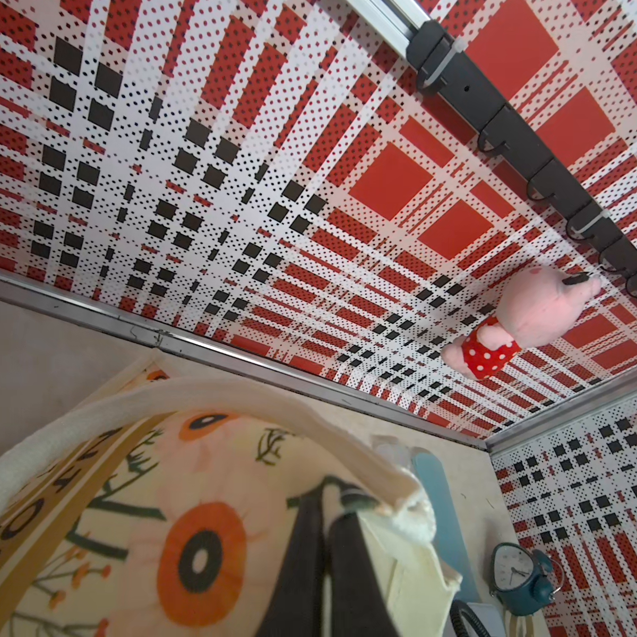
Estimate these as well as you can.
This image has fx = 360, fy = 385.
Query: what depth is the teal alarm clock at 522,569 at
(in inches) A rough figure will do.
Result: 24 in.
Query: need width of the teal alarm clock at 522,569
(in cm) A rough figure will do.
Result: 11 cm.
